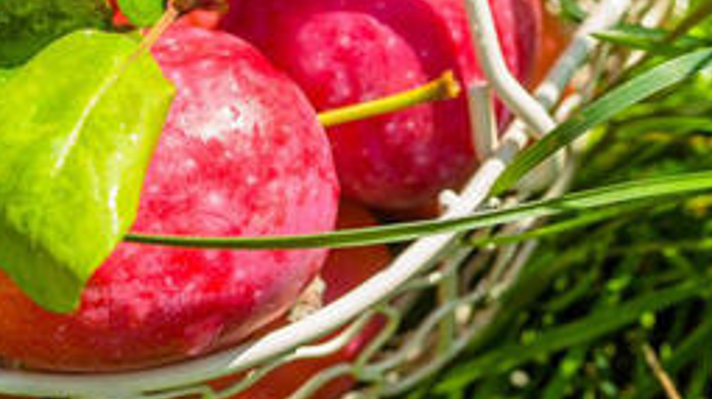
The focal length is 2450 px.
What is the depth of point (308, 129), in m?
0.337
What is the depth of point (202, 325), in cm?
33.1
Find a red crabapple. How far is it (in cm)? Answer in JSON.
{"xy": [185, 191], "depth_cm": 32.7}
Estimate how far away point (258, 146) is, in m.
0.330
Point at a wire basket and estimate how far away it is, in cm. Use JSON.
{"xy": [425, 269], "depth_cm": 35.0}
